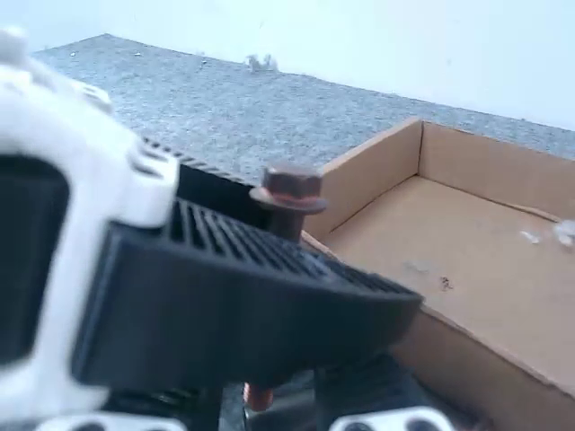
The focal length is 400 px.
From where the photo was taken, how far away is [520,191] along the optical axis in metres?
0.289

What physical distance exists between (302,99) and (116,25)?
42.9 cm

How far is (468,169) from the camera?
1.005 feet

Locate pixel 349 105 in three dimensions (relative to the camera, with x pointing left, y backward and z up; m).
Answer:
(-0.061, -0.453, 0.124)

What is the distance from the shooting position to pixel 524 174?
28.7cm

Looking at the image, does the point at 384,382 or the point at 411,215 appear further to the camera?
the point at 411,215

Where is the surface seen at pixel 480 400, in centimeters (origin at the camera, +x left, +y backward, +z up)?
(-7.0, -15.3, -7.0)

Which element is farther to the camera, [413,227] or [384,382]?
[413,227]

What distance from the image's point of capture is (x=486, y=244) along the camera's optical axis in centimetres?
25.9

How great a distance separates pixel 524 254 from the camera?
0.829 ft

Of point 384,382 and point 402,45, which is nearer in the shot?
point 384,382

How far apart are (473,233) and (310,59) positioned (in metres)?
0.364

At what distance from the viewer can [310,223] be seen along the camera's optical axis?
0.788 ft

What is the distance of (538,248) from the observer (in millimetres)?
258

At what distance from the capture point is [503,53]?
43.3 centimetres

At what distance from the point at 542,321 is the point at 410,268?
0.234 ft

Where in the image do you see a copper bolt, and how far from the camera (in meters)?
(287, 190), 0.114 meters

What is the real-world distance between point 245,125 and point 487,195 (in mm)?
228
